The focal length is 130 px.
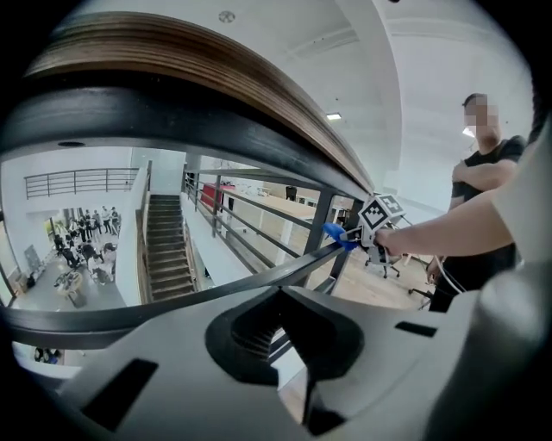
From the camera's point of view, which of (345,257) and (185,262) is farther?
(185,262)

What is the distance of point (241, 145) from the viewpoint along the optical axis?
0.160 m

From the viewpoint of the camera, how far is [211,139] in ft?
0.503

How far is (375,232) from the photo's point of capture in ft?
0.940

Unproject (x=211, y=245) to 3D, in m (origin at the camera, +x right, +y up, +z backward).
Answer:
(-0.866, -0.327, -1.565)

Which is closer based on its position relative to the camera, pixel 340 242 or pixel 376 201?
pixel 376 201

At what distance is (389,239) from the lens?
0.272 m

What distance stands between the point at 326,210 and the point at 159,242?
4745 mm

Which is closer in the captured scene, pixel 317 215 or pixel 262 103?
pixel 262 103

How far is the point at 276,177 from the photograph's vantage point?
2.439ft

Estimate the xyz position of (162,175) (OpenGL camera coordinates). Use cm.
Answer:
(-570.1, 224.6, -495.9)

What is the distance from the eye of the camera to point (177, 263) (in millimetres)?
3172

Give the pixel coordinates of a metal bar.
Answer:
(258, 280)

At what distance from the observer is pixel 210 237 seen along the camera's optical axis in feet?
5.670

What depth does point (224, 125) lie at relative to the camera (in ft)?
0.502

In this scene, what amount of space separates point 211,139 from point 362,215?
0.366 metres

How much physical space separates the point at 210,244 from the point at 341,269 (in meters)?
1.616

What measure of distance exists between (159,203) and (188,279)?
305.0cm
